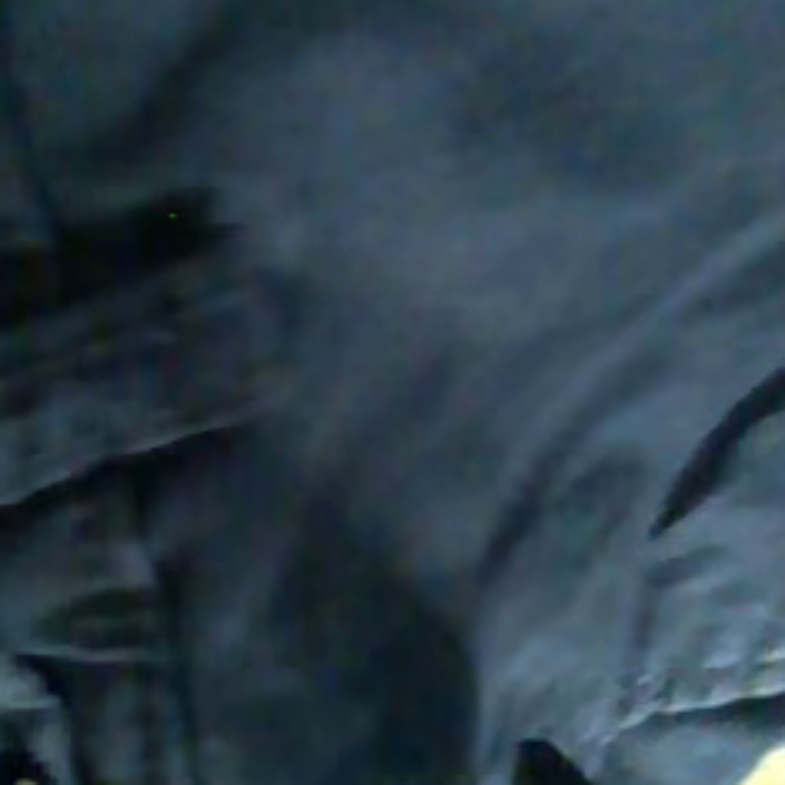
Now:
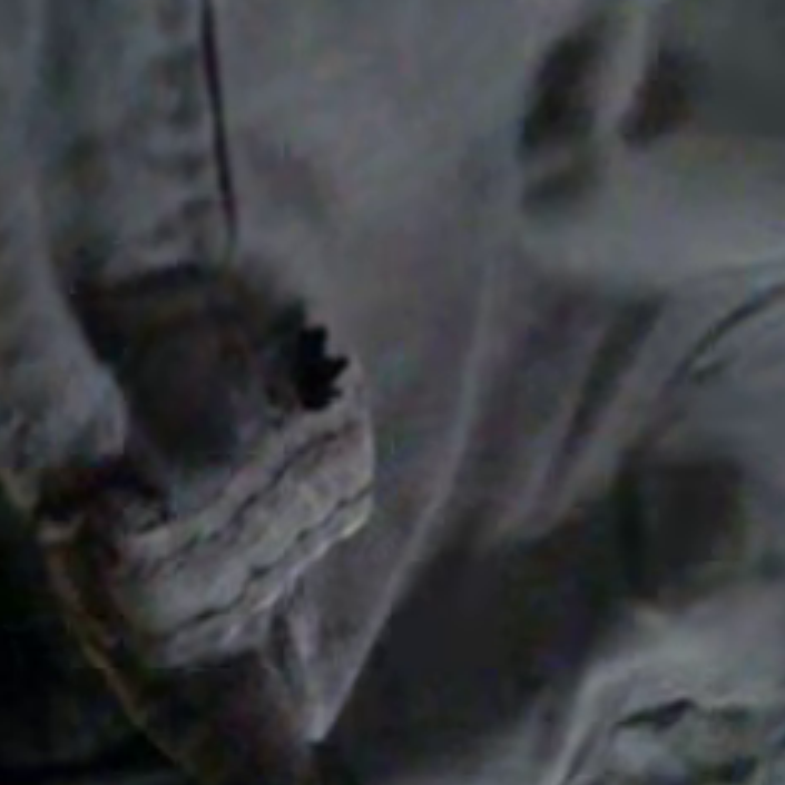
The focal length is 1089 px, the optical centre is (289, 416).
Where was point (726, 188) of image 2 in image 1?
out of view
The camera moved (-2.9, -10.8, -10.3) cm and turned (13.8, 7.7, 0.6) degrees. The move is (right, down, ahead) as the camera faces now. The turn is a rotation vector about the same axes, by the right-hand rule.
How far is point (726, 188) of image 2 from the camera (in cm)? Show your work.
Match in image 1: out of view, so can't triangulate
Estimated depth: about 17.1 cm
